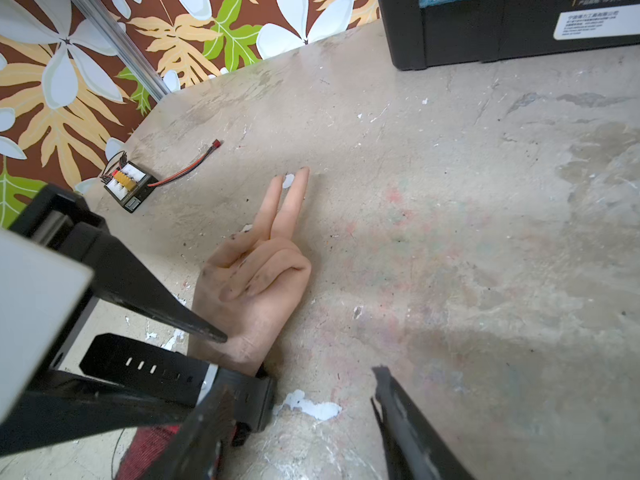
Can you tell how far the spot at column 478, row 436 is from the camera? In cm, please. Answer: 14.7 centimetres
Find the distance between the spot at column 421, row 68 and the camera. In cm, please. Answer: 32.4 centimetres
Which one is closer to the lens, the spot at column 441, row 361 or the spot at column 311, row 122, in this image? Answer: the spot at column 441, row 361
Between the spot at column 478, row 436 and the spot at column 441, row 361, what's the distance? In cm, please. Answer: 3.6 centimetres
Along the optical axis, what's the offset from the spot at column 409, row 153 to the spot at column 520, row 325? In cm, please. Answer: -10.2 centimetres
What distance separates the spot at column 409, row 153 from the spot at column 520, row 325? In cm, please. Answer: 16.4 centimetres
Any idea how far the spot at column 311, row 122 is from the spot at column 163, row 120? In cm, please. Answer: 45.0 centimetres
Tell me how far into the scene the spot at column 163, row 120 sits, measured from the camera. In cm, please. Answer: 61.0 centimetres
